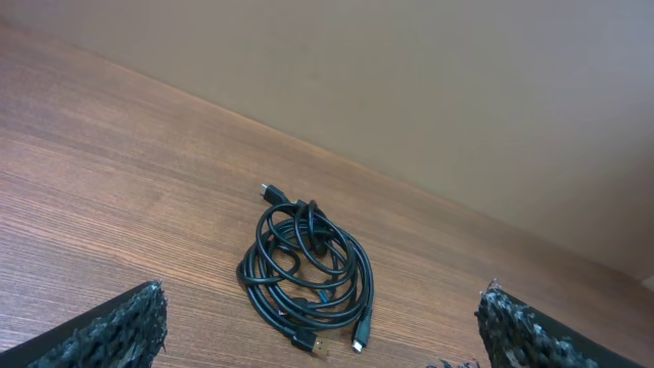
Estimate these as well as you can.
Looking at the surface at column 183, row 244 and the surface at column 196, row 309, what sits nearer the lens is the surface at column 196, row 309.
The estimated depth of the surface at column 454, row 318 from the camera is 39 centimeters.
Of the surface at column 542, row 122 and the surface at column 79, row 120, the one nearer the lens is the surface at column 79, row 120.
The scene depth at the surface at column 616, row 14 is 53 centimeters.
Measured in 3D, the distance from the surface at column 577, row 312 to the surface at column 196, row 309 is 61 centimeters.
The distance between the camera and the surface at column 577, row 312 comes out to 55 centimeters.
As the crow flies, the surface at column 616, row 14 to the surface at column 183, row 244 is 72 centimeters.
